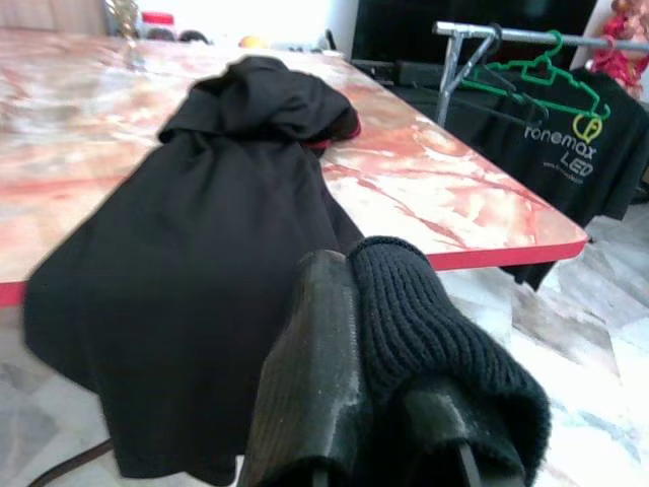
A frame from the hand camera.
1. Which one is closer to the lens, pixel <143, 183> or pixel <450, 166>, in this image?
Pixel <143, 183>.
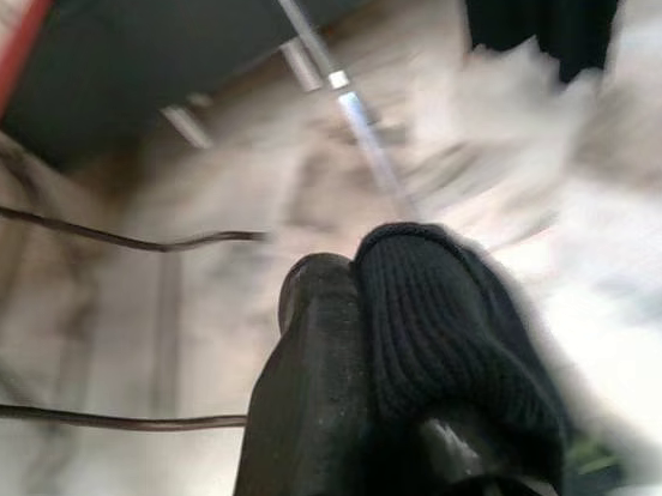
2. Which one is closer to the lens, pixel <449, 194> or pixel <292, 278>, in this image?
Pixel <292, 278>.
